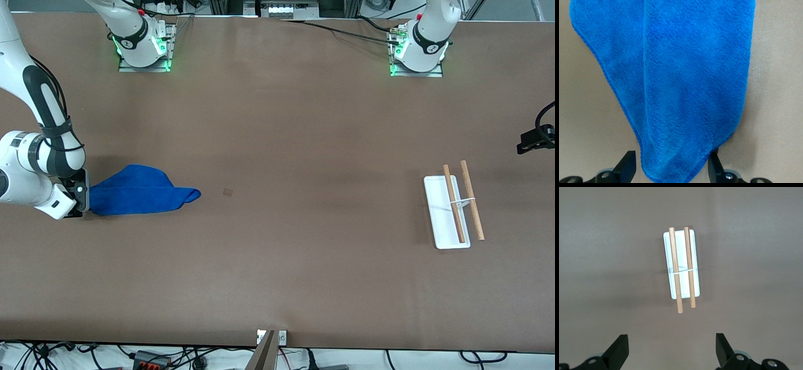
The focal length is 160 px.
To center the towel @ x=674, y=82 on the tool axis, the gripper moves 0.3 cm right and 7.7 cm up.
